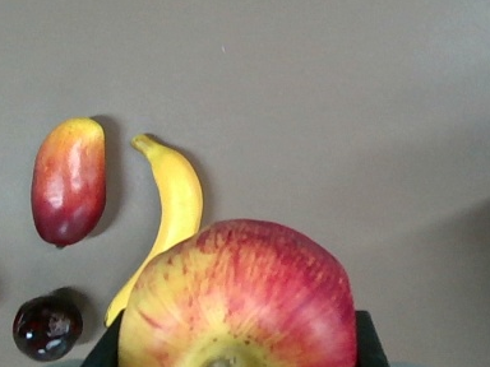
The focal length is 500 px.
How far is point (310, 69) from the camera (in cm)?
47.8
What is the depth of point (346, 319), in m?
0.128
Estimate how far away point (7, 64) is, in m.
0.490
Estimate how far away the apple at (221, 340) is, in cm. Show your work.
Real size ≈ 6.1 cm
Edge pixels: (119, 340), (355, 340)
Apparent size = 355 − 119 = 236 px
Distance = focal length × real size / apparent size = 500 × 6.1 / 236 = 12.9 cm
